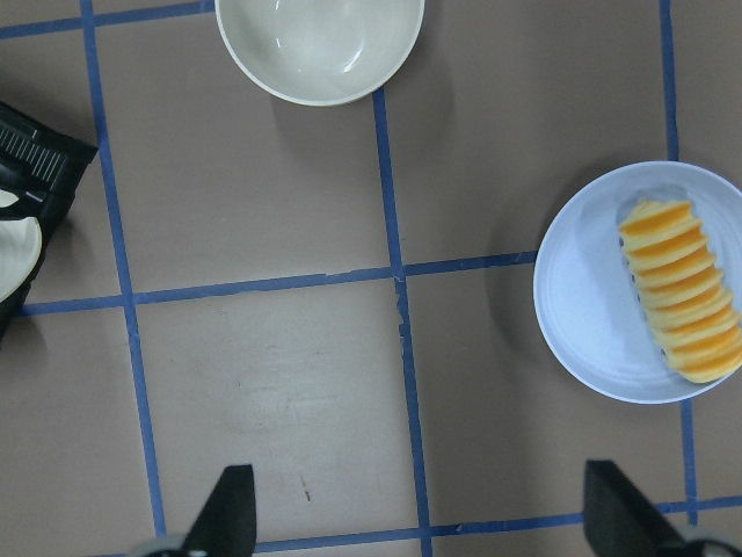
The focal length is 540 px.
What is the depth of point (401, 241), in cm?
46.5
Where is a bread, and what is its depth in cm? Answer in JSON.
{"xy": [682, 291], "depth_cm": 42.4}
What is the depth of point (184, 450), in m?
0.49
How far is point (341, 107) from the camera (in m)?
0.46
